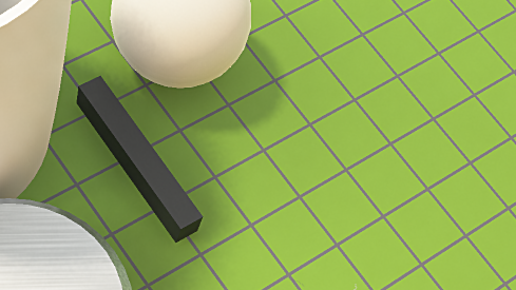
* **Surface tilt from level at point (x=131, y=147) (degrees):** 1
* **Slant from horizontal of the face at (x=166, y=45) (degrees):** 63
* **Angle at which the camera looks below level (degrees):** 57
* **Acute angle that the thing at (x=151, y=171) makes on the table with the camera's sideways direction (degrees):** 54
